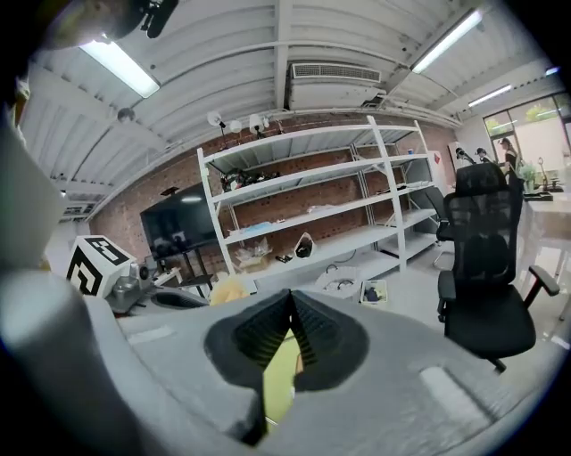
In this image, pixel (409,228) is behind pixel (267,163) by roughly 0.30m.
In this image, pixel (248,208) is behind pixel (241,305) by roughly 1.81m.
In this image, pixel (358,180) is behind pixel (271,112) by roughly 0.35m.
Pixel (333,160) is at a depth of 1.92m.
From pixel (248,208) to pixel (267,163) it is 0.70m.
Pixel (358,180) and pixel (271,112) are 1.70m apart.
